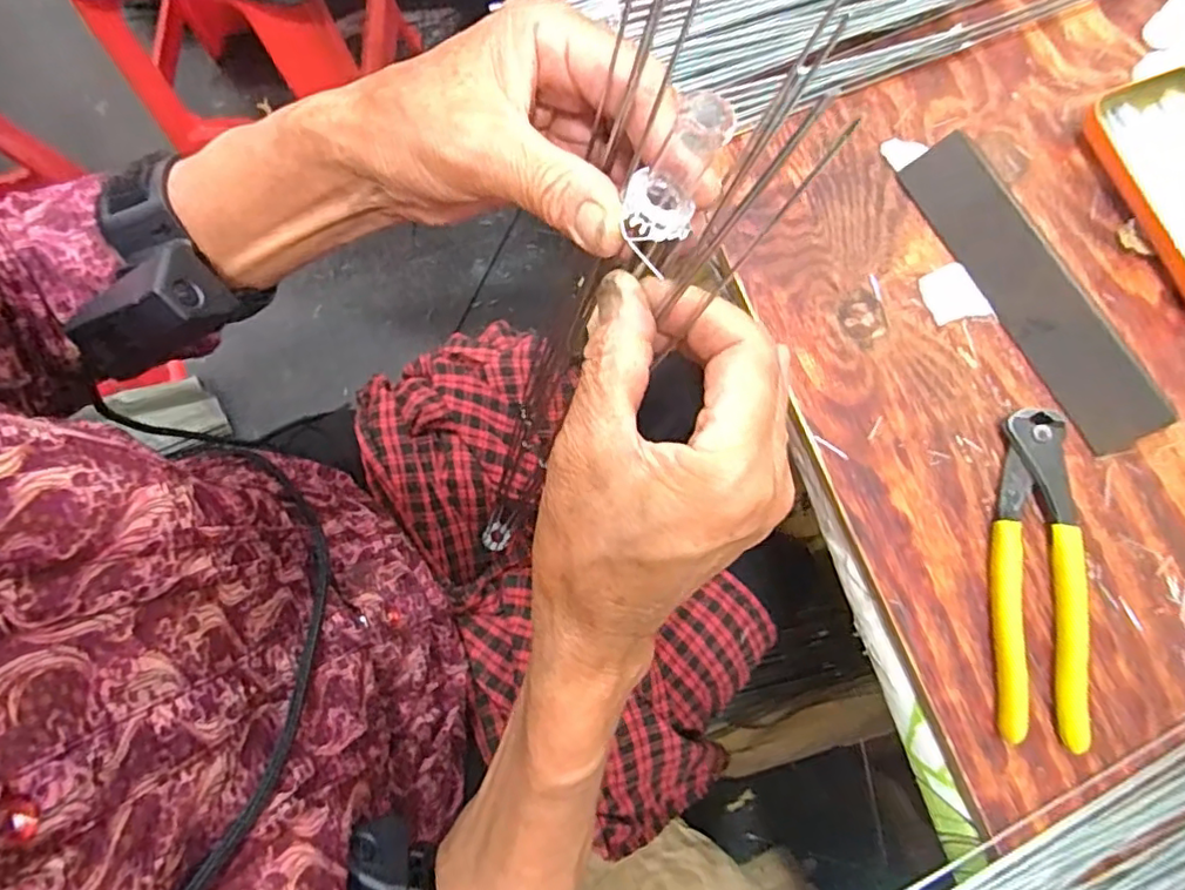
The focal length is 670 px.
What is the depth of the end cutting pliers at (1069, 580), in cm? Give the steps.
Opposite edges: (1019, 409), (1025, 738)
Real span parallel to the image plane ≈ 16.8 cm
Span in the image = √((1025 − 1019)² + (738 − 409)²) = 329 px
Distance = focal length × real span / span in the image = 670 × 16.8 / 329 = 34.2 cm
